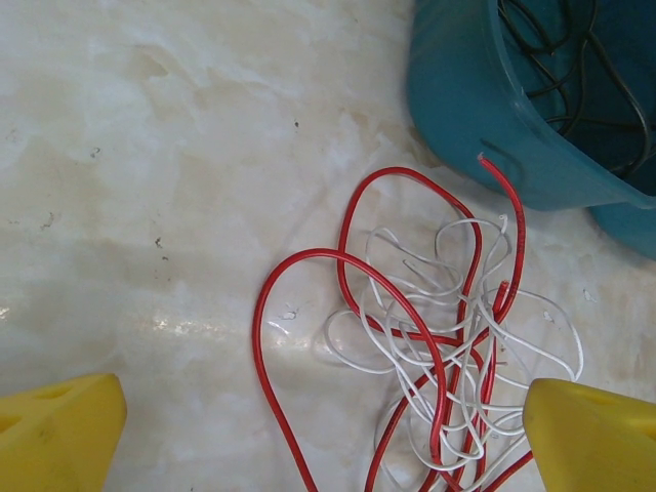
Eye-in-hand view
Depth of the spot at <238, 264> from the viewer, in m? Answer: 0.157 m.
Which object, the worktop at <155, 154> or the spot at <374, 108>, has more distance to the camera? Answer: The spot at <374, 108>.
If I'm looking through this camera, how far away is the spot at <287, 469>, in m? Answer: 0.155 m.
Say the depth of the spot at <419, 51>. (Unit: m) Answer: 0.199 m.
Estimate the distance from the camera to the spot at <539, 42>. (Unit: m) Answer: 0.286 m.
